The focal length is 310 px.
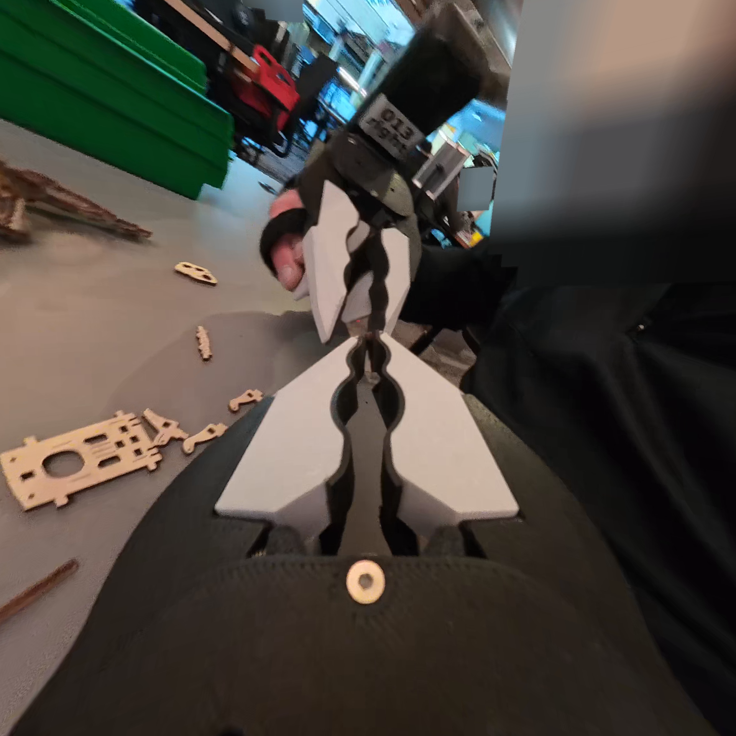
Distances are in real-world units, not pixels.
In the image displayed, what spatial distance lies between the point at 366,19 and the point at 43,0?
712.2cm

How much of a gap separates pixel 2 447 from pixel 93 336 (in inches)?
3.00

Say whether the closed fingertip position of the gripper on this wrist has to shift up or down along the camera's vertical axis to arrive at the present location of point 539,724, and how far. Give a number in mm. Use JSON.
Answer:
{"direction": "down", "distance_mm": 58}

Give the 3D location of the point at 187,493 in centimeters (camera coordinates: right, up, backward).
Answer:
(-3.9, -2.7, -6.7)

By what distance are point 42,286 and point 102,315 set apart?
0.107 ft

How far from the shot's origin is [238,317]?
271 mm

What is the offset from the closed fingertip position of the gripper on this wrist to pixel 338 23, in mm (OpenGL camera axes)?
(-458, 5364, -4671)

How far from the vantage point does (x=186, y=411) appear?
18.5cm

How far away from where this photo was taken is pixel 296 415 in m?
0.087

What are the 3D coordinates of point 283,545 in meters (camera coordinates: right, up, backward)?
(-0.016, -0.033, -0.057)

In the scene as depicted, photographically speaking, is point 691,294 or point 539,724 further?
point 691,294

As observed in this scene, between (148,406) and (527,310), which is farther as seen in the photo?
(527,310)

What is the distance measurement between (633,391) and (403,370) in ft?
0.630

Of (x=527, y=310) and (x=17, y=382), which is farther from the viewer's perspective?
(x=527, y=310)

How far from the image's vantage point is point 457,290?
41.7cm

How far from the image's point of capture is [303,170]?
0.181 meters

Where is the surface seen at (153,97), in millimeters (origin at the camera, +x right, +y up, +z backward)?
(-194, 245, -280)

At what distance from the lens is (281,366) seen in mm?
261

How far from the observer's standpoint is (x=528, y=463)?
7.3cm

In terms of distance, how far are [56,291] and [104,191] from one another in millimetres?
153

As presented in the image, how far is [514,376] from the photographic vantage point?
0.283 meters

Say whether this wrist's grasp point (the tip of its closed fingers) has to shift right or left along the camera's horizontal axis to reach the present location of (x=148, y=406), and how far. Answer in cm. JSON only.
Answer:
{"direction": "left", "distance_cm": 12.3}

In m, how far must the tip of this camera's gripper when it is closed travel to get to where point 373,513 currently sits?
0.134

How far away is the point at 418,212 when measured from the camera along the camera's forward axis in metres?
2.237

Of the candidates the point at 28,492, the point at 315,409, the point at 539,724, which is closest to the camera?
the point at 539,724

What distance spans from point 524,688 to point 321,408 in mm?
67

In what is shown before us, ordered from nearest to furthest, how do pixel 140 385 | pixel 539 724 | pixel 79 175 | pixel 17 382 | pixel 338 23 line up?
pixel 539 724
pixel 17 382
pixel 140 385
pixel 79 175
pixel 338 23
